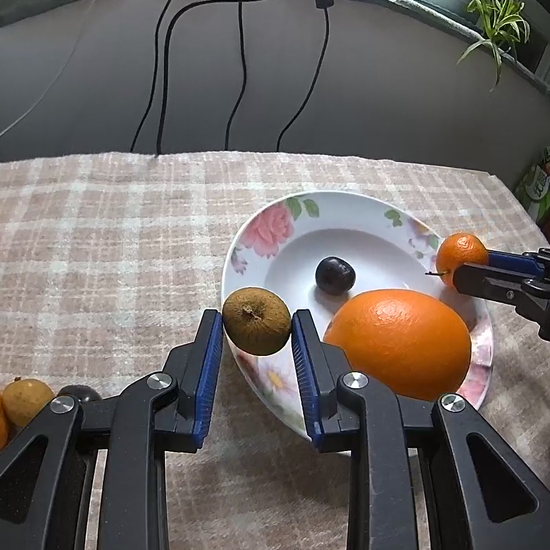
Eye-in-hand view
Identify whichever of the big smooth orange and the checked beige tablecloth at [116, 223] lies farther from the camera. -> My answer is the checked beige tablecloth.
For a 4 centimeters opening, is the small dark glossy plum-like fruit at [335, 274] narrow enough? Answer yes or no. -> yes
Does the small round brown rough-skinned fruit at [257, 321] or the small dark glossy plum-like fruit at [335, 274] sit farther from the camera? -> The small dark glossy plum-like fruit, by depth.
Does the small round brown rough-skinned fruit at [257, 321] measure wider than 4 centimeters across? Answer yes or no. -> no
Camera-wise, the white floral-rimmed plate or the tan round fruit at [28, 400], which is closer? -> The tan round fruit is nearer.
